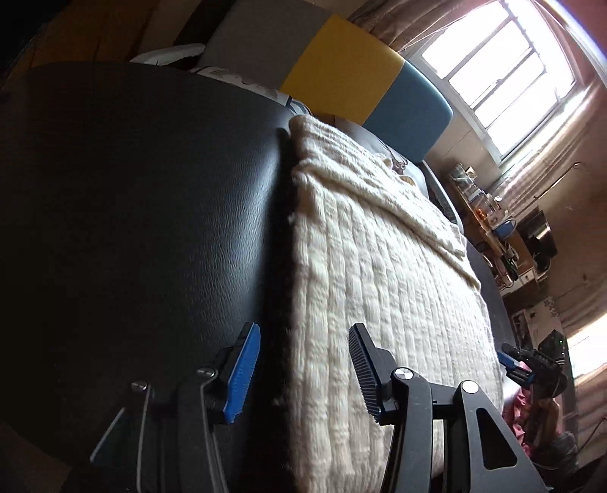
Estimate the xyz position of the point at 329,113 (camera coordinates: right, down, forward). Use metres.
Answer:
(0.108, -0.626, 0.810)

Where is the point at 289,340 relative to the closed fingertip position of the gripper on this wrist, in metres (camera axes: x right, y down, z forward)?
(-0.008, 0.011, 0.005)

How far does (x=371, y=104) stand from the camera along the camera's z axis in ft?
2.565

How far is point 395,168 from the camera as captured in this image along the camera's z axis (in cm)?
79.5

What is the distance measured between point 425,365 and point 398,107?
1035 mm

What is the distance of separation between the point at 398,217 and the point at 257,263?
8.48 inches

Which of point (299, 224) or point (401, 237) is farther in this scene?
point (401, 237)

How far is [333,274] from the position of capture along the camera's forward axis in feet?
0.577

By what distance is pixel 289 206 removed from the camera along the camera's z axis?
0.207 metres

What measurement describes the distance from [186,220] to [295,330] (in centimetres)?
11.4

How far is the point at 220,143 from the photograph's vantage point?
0.766ft

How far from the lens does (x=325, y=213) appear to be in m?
0.203

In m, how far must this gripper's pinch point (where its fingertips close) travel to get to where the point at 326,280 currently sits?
0.048

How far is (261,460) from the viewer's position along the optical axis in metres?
0.096

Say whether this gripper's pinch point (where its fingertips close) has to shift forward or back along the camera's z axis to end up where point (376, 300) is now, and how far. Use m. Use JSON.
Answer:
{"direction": "forward", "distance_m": 0.057}

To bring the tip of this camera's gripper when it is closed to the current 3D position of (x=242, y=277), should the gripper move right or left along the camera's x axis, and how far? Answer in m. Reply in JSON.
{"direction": "left", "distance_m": 0.042}

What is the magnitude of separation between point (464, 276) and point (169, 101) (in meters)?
0.595

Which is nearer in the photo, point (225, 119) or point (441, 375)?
point (441, 375)

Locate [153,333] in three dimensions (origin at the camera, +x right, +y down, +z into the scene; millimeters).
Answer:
(-83, 38, 106)

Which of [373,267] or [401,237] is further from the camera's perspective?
[401,237]

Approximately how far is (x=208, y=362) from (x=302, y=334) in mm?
59

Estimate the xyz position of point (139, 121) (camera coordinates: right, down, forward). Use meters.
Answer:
(-0.195, -0.172, 0.186)

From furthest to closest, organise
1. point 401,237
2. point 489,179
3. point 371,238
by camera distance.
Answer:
point 489,179
point 401,237
point 371,238

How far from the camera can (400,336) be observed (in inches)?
7.21

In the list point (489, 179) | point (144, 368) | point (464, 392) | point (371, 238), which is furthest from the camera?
point (489, 179)

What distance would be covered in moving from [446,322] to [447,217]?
73.6cm

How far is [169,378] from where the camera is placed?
0.098 metres
